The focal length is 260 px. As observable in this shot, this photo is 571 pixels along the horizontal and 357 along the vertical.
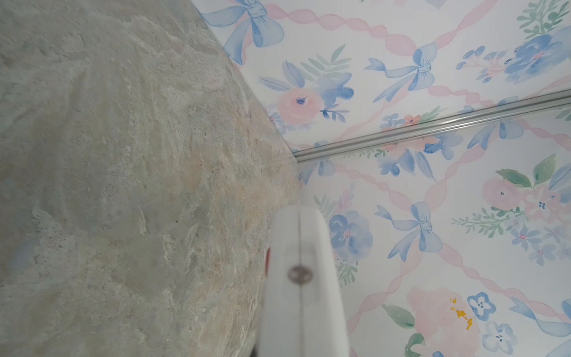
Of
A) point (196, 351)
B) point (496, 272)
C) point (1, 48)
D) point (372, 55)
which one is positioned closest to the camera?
point (1, 48)

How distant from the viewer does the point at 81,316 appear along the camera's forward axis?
0.185 m

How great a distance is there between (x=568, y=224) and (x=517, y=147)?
0.738 ft

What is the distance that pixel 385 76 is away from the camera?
0.630 meters

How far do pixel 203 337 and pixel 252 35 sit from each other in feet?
1.572

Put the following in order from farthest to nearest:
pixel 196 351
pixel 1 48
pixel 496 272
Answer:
pixel 496 272 → pixel 196 351 → pixel 1 48

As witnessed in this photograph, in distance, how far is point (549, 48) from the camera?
1.894ft

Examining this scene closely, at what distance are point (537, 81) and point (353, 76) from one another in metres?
0.510

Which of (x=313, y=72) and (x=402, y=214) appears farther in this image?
(x=402, y=214)

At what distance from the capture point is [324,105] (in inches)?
27.96

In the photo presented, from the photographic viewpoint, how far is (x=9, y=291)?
154 mm

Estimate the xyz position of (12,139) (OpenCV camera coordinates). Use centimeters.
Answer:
(-17.0, -2.3, 17.2)

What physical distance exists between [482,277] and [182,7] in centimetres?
85.9

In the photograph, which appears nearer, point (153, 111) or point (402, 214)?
point (153, 111)

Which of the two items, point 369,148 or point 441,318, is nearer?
point 441,318

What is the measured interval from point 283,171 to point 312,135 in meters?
0.184

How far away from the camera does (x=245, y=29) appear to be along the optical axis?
499mm

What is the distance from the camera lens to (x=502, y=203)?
690 millimetres

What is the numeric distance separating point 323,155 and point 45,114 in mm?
773

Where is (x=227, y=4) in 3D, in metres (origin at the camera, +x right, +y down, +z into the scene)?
(-0.096, -0.272, 0.457)

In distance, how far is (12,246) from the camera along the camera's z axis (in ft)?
0.525

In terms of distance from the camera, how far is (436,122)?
2.606 ft

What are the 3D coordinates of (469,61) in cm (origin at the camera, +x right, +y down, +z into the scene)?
(43.4, -25.6, 60.1)
